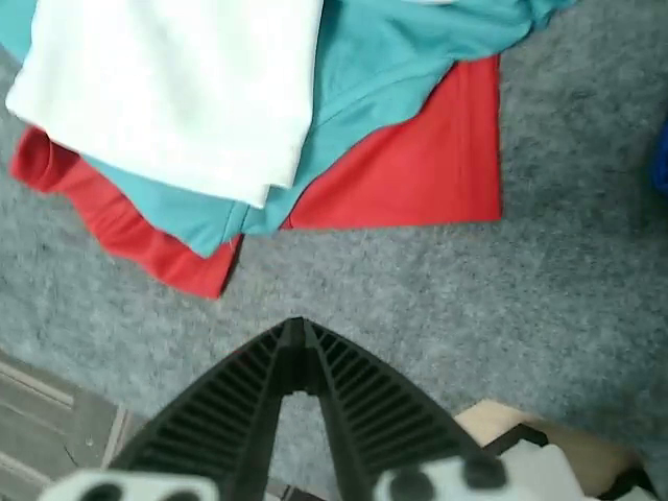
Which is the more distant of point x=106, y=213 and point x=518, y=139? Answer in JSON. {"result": "point x=106, y=213"}
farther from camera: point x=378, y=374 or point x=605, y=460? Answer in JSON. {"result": "point x=605, y=460"}
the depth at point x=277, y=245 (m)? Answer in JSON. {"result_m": 0.258}
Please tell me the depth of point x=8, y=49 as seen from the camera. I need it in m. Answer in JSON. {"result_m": 0.246}
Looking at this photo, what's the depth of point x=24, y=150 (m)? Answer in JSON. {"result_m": 0.246}
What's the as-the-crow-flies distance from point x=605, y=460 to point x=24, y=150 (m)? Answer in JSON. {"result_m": 0.335}
